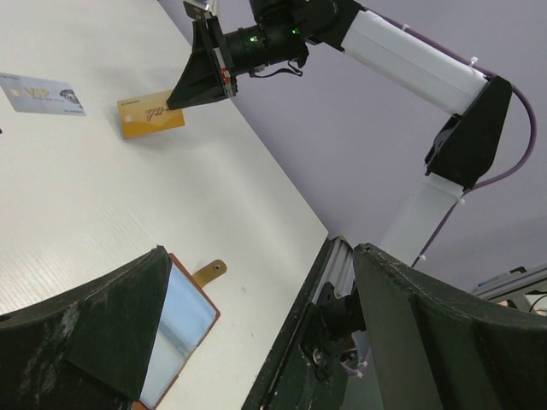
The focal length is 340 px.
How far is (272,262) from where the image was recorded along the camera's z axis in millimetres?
591

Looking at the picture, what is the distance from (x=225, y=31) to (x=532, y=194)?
2.554 feet

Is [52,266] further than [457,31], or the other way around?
[457,31]

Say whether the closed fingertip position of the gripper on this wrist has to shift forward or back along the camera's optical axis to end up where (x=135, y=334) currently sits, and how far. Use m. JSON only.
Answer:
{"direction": "back", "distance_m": 0.037}

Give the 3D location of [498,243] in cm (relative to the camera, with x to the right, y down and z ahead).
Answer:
(50.2, 7.8, 74.5)

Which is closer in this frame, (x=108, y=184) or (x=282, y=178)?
(x=108, y=184)

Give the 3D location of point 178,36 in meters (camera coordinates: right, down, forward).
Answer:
(-0.230, -0.408, 0.784)

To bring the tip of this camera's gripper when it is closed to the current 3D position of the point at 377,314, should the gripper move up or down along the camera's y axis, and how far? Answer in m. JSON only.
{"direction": "down", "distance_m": 0.017}

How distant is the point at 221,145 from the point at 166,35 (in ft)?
0.990

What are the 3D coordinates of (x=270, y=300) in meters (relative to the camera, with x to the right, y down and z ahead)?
(-0.008, 0.145, 0.533)

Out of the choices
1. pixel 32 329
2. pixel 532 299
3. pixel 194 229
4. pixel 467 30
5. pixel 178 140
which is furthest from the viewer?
pixel 532 299

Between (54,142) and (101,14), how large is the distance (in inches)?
13.65

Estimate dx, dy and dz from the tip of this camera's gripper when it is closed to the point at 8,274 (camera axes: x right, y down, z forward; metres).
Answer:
(-0.222, 0.037, 0.134)

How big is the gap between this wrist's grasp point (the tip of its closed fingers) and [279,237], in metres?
0.505

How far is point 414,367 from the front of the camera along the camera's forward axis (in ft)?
0.279

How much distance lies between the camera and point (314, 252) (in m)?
0.735

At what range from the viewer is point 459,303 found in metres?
0.079

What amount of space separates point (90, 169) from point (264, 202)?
1.134 feet

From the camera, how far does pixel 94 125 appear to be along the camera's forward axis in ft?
1.456

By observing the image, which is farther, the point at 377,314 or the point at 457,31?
the point at 457,31

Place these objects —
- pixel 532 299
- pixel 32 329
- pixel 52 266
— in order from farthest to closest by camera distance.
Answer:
pixel 532 299, pixel 52 266, pixel 32 329

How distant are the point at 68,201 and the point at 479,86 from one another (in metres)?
0.501

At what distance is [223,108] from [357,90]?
1.000 ft

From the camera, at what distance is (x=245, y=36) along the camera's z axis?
450mm

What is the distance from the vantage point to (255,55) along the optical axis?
0.459m

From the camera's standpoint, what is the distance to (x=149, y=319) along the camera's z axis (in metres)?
0.125

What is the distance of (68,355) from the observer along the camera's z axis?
0.076 meters
